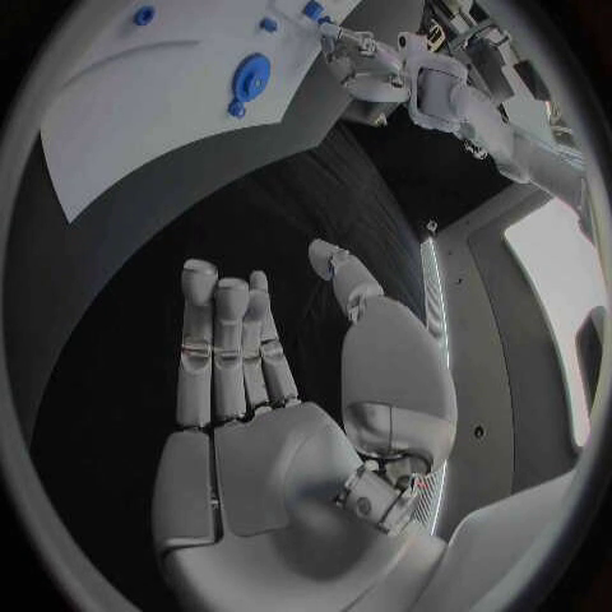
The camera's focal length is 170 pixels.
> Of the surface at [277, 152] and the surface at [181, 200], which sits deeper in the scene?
the surface at [277, 152]
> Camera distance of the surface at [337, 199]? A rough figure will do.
roughly 4 ft
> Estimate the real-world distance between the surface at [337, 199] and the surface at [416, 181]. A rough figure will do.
roughly 6 ft
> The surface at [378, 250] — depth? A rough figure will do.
roughly 5 ft
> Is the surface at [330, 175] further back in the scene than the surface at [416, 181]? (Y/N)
N
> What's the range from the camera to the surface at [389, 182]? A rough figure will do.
roughly 7 ft
